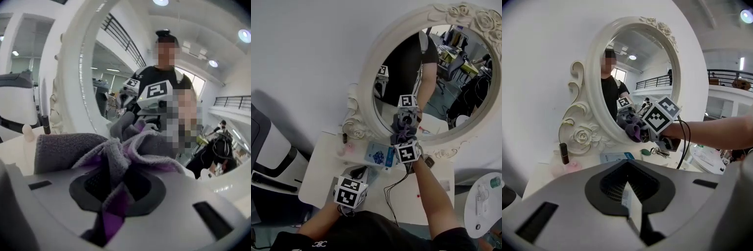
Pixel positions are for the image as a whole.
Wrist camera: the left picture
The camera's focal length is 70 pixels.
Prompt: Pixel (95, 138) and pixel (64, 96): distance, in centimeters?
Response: 8.9 centimeters

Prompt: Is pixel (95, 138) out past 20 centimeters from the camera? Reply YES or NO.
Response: NO

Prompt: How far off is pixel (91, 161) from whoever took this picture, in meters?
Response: 0.080 meters

